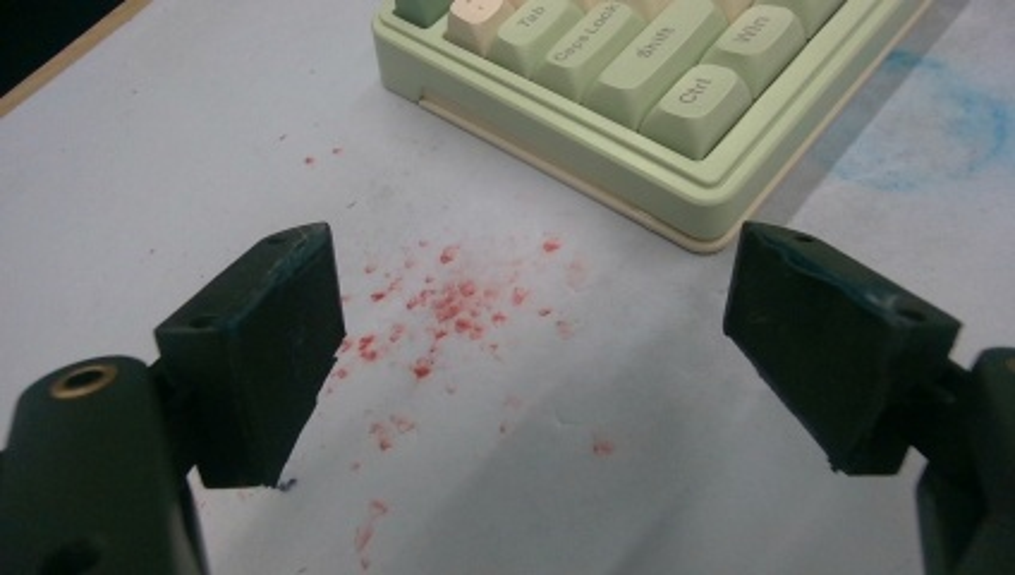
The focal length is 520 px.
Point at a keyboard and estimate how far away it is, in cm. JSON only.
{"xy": [664, 101], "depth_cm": 12.5}
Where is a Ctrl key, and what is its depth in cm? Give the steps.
Position in the image: (707, 101)
Edges: (667, 145), (732, 72)
Apparent size = √((732 - 667)² + (145 - 72)²) = 98 px
True size ≈ 2.3 cm
Depth = focal length × true size / apparent size = 520 × 2.3 / 98 = 12.2 cm
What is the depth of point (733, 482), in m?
0.11
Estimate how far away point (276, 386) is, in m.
0.08
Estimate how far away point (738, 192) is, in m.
0.12
